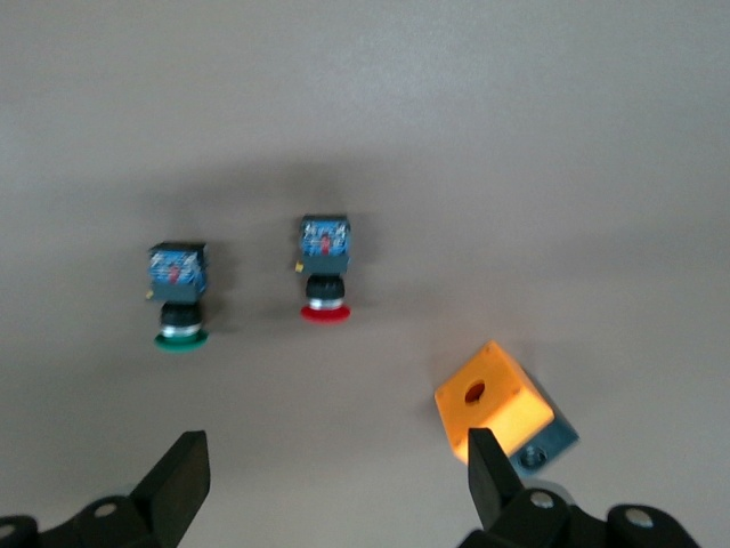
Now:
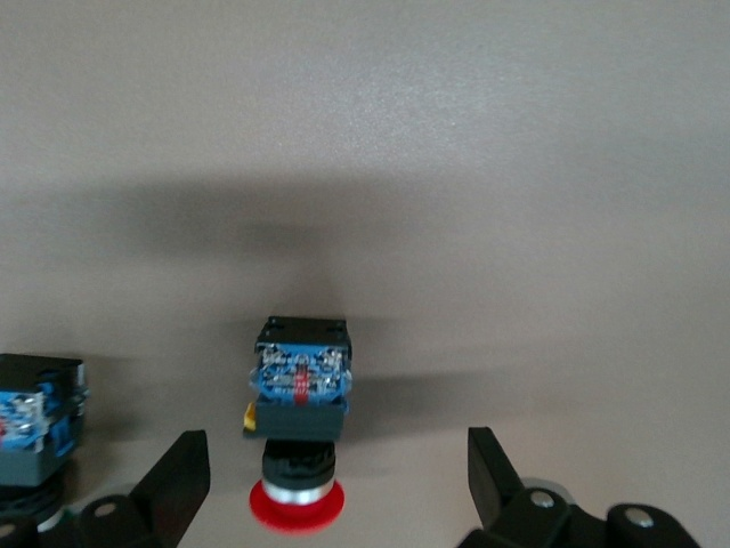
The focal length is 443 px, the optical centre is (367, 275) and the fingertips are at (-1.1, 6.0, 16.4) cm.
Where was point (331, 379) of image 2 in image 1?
[340, 241]
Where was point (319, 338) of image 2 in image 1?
[333, 219]
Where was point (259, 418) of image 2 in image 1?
[304, 263]
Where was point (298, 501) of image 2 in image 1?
[325, 306]
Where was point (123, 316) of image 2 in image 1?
[226, 218]
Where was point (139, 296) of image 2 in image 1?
[234, 207]
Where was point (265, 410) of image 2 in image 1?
[306, 259]
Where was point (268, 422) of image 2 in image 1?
[308, 265]
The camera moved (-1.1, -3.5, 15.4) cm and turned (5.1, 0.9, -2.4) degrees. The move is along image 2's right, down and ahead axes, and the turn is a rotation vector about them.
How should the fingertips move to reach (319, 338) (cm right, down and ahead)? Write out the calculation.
Match in image 1: (333, 219)
Lens distortion: small
Without the rotation = (333, 219) rotated by (-5.1, -0.9, 2.4) degrees = (328, 257)
Shift in y = 257 - 338 = -81 px
Pixels from centre = 257 - 275 = -18 px
Depth = (focal length · move down - pixels from centre · move ahead) / shift = (443 · (-3.5) - (-18) · 15.4) / (-81) = (-1550.5 - (-277.2)) / (-81) = -1273.3 / (-81) = 15.7 cm
Right of the camera = (x - centre x) · depth / focal length = (319 - 367) · 15.7 / 443 = -1.7 cm
Down from the camera = (y - centre y) · depth / focal length = (338 - 275) · 15.7 / 443 = 2.2 cm
Offset = (right, down, depth) - fingertips = (-1.7, 2.2, 15.7) - (-1.1, 6.0, 16.4) = (-0.6, -3.8, -0.7) cm
Would the fingertips close on that exact spot? no
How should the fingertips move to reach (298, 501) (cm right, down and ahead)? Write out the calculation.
Match in image 1: (325, 306)
Lens distortion: small
Without the rotation = (325, 306) rotated by (-5.1, -0.9, 2.4) degrees = (315, 344)
Shift in y = 344 - 501 = -157 px
Pixels from centre = 344 - 275 = 69 px
Depth = (focal length · move down - pixels from centre · move ahead) / shift = (443 · (-3.5) - 69 · 15.4) / (-157) = (-1550.5 - 1062.6) / (-157) = -2613.1 / (-157) = 16.6 cm
Right of the camera = (x - centre x) · depth / focal length = (298 - 367) · 16.6 / 443 = -2.6 cm
Down from the camera = (y - centre y) · depth / focal length = (501 - 275) · 16.6 / 443 = 8.5 cm
Offset = (right, down, depth) - fingertips = (-2.6, 8.5, 16.6) - (-1.1, 6.0, 16.4) = (-1.5, 2.5, 0.2) cm
Would the fingertips close on that exact spot? no
